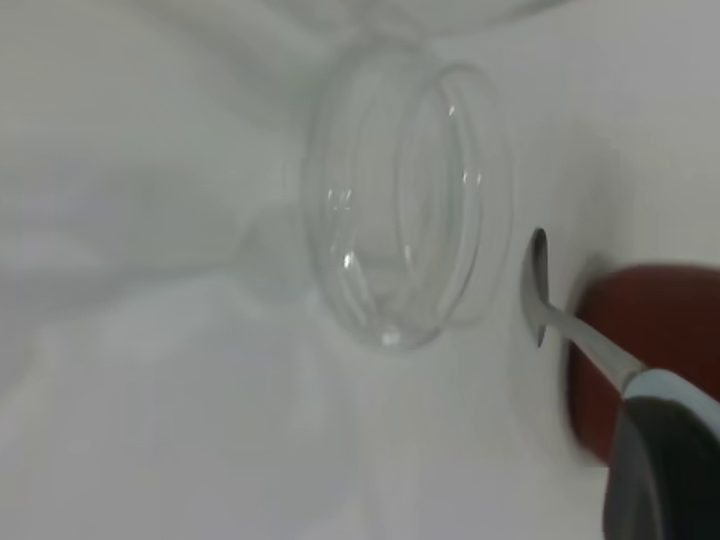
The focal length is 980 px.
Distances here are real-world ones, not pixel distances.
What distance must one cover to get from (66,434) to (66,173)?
5.1cm

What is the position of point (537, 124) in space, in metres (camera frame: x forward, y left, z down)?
(0.377, -0.068, -0.055)

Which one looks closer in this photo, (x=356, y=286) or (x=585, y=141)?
(x=356, y=286)

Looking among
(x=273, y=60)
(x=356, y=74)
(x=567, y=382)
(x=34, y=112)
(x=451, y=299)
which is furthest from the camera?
(x=567, y=382)

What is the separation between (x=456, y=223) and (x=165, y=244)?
0.13 m

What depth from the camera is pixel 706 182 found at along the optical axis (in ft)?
1.94

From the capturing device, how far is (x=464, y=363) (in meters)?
0.33

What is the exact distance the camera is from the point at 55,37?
0.19m

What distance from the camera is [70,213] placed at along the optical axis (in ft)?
0.63

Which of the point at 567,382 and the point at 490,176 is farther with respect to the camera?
the point at 567,382

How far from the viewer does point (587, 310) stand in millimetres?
418

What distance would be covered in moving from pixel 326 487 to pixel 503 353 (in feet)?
0.37

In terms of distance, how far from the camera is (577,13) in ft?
1.33

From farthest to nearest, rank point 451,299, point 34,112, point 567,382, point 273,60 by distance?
point 567,382 > point 451,299 > point 273,60 > point 34,112

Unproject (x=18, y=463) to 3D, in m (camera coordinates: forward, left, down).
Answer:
(0.185, 0.064, 0.036)

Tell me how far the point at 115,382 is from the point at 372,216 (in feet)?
0.34

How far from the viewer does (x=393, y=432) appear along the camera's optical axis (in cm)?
29.7

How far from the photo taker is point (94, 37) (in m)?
0.20

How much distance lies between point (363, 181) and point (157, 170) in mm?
80

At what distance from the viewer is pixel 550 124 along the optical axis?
38.8 centimetres

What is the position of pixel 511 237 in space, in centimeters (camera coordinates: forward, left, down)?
(36.1, -5.5, -1.2)

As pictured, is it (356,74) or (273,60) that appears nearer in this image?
(273,60)

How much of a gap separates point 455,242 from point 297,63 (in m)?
0.10
